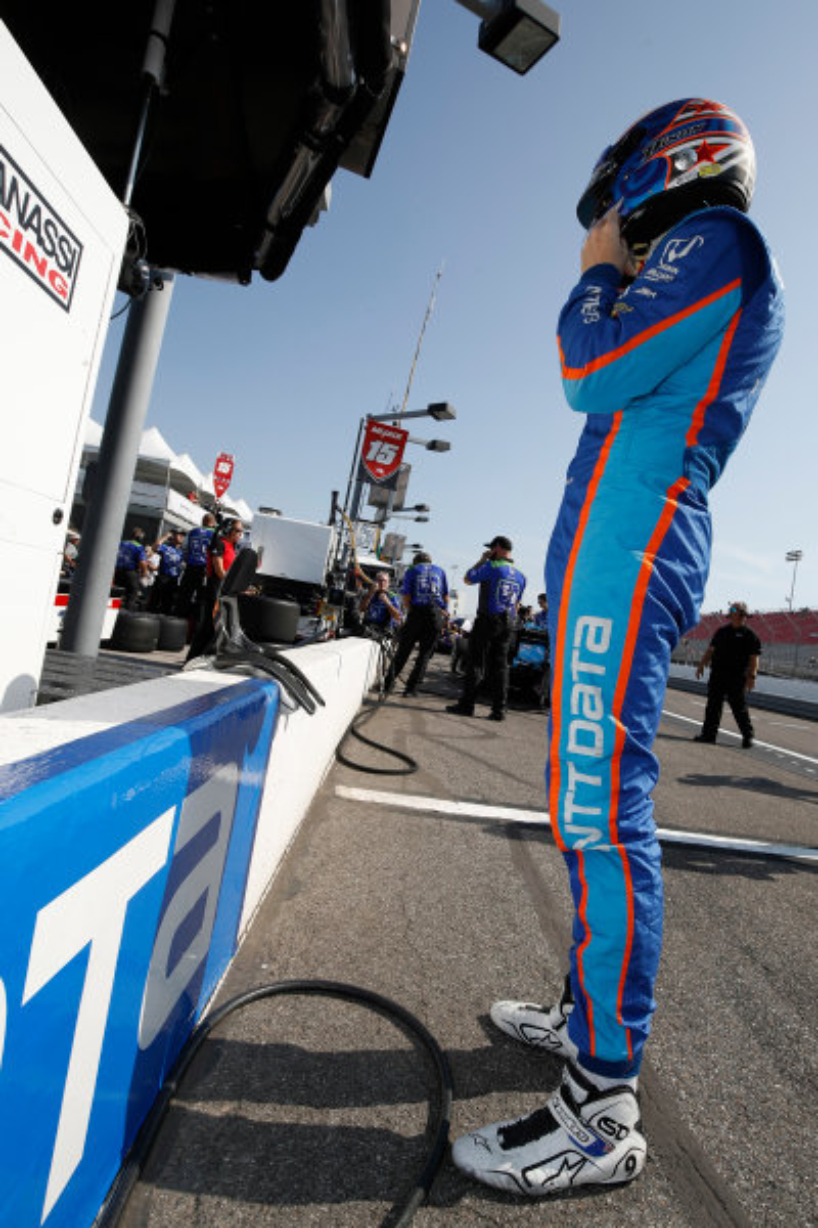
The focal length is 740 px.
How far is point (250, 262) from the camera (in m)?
2.58
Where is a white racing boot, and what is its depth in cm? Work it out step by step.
Position in the image: (561, 1141)
Edge pixels: (459, 1167), (639, 1122)
Size in the image = √((639 - 459)² + (1167 - 1122)²) = 186 px
Actual size ≈ 28.3 cm
Depth = focal length · actual size / size in the image = 740 · 28.3 / 186 = 112.6 cm
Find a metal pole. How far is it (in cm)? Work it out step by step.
Position in the image: (117, 467)
Edge pixels: (76, 651), (158, 271)
Size in the image = √((158 - 76)² + (651 - 271)²) = 389 px
Actual size ≈ 170.0 cm
Depth = focal length · actual size / size in the image = 740 · 170.0 / 389 = 323.4 cm
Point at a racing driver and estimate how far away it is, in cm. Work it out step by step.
Position in the image: (634, 590)
Edge pixels: (561, 1188), (692, 99)
Size in the image = √((692 - 561)² + (1188 - 99)²) = 1097 px
Actual size ≈ 175.4 cm
Depth = focal length · actual size / size in the image = 740 · 175.4 / 1097 = 118.3 cm
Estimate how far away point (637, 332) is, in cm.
118.6
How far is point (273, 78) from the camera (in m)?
2.02
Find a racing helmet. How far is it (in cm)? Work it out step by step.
Position in the image: (671, 168)
Edge pixels: (577, 213), (749, 134)
Size in the image = √((749 - 577)² + (213 - 134)²) = 189 px
Actual size ≈ 32.6 cm
Depth = focal length · actual size / size in the image = 740 · 32.6 / 189 = 127.6 cm
